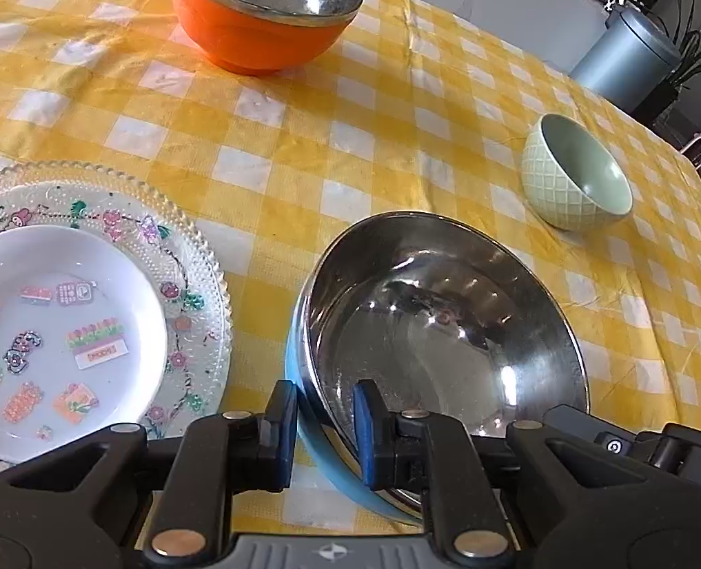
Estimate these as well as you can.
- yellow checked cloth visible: Yes
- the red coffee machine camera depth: Not visible
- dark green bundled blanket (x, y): Dark green bundled blanket not found
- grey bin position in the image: x=629, y=60
